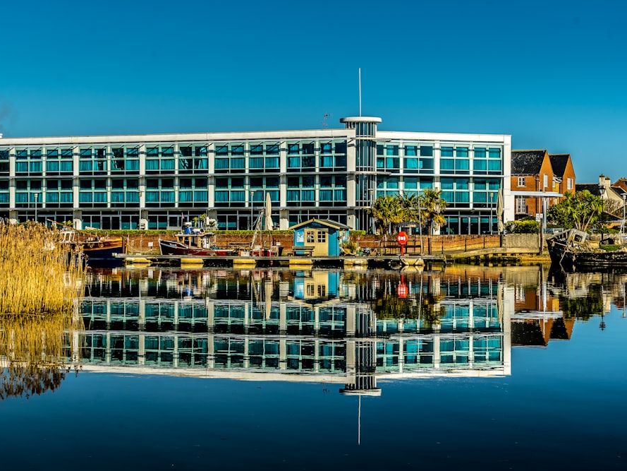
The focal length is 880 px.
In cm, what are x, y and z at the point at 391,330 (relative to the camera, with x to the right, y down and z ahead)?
(220, 268, 2495)

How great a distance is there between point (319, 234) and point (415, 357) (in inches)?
2207

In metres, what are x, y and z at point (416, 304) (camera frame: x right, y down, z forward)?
(3.95, 2.65, 33.77)

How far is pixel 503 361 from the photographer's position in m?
19.6

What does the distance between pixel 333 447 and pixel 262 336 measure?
11.5 m

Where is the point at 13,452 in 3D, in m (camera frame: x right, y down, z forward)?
(-4.01, 2.90, 11.69)

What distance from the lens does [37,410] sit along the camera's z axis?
1420 centimetres

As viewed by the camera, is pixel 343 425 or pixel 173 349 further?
pixel 173 349

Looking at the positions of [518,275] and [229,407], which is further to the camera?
[518,275]

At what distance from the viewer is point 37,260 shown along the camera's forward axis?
25.6 meters

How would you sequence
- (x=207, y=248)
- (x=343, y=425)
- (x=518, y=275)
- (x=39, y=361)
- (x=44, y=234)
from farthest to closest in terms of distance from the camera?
(x=207, y=248)
(x=518, y=275)
(x=44, y=234)
(x=39, y=361)
(x=343, y=425)

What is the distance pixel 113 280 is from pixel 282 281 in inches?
371

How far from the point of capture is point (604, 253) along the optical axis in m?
68.2

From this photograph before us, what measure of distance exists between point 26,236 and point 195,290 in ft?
51.2

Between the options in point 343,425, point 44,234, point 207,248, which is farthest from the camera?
point 207,248

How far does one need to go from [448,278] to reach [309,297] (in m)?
17.8

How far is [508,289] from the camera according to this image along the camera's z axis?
42.3 meters

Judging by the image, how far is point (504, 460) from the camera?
11.5m

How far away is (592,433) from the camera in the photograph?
511 inches

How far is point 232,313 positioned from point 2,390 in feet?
46.7

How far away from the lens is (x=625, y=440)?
12564mm

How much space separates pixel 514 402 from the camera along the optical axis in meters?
15.3

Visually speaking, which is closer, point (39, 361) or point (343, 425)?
point (343, 425)
